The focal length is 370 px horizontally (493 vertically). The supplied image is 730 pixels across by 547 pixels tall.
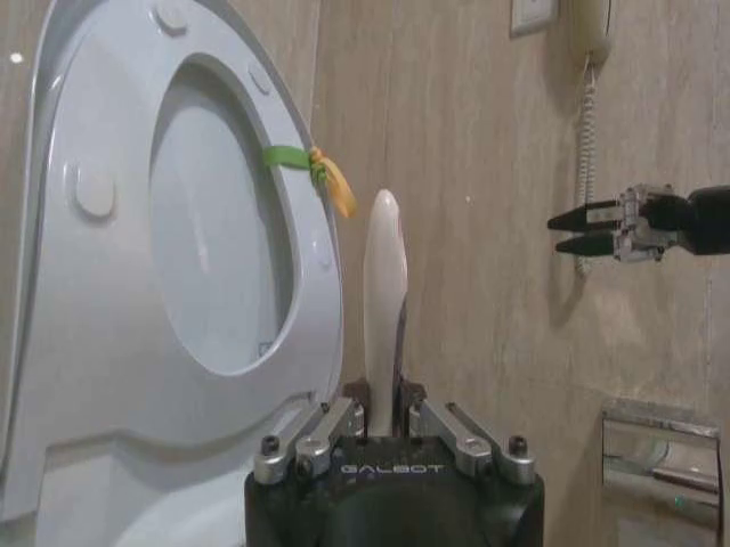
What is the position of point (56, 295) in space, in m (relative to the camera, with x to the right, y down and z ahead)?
(-0.245, 0.010, 0.285)

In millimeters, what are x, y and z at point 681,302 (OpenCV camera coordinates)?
(503, 29, 591)

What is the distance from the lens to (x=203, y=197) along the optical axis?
477 mm

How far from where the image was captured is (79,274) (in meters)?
0.297

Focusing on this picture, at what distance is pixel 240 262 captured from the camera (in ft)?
1.690

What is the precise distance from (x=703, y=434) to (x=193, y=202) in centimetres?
74.8

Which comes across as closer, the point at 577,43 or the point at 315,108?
the point at 577,43

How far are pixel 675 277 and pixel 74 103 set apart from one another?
816 mm

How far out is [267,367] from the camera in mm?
460

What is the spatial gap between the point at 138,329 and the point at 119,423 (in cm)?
6.5

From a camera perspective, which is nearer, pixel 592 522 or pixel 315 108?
pixel 592 522

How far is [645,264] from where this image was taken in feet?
2.035

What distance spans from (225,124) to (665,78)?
0.716 meters

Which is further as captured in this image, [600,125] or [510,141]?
[510,141]

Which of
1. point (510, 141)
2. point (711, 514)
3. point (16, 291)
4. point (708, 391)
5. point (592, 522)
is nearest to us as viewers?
point (16, 291)

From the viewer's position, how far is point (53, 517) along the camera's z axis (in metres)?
0.304

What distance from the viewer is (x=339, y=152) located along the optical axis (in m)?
1.004

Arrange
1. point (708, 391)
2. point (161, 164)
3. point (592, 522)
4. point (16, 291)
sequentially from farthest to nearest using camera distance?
point (592, 522) > point (708, 391) > point (161, 164) > point (16, 291)

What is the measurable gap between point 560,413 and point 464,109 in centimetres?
50.7

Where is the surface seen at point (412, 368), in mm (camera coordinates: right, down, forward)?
(96, 155, 846)

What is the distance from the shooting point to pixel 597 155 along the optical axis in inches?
26.20

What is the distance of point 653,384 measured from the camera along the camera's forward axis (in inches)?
23.84

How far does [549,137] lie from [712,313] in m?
0.342
